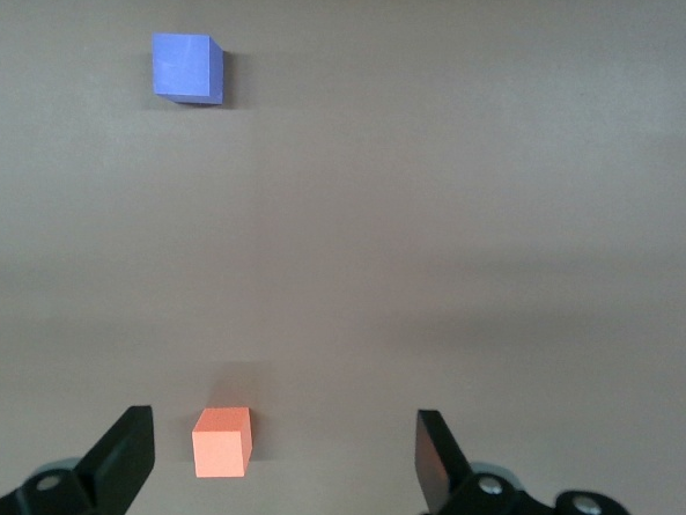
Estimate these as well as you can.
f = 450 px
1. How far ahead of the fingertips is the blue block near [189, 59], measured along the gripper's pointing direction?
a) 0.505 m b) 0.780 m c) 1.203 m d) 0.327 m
d) 0.327 m
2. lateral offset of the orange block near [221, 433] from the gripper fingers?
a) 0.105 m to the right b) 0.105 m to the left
b) 0.105 m to the left
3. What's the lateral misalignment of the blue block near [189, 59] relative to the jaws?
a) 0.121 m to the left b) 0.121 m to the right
a) 0.121 m to the left
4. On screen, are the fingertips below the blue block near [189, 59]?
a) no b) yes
b) yes
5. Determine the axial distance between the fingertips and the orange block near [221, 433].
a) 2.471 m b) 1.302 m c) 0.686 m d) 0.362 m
d) 0.362 m
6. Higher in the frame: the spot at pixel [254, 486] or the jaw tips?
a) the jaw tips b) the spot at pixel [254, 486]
a) the jaw tips
